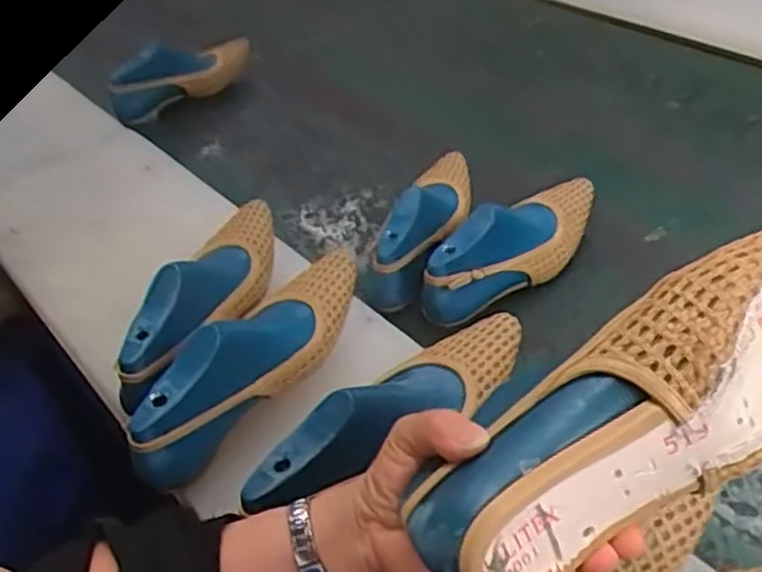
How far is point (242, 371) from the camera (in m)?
0.547
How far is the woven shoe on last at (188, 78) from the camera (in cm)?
101.0
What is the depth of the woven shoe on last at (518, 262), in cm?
77.6
